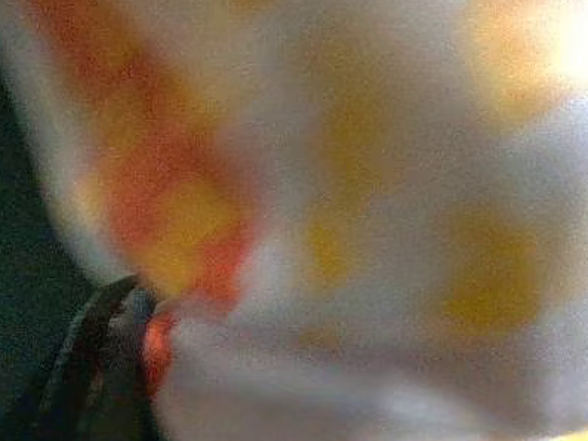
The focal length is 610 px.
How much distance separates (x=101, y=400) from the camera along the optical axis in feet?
0.250

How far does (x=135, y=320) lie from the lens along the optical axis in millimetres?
86

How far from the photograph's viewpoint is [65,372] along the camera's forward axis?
0.078 metres

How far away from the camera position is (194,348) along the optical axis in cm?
8.7

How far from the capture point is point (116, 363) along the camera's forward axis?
81 millimetres
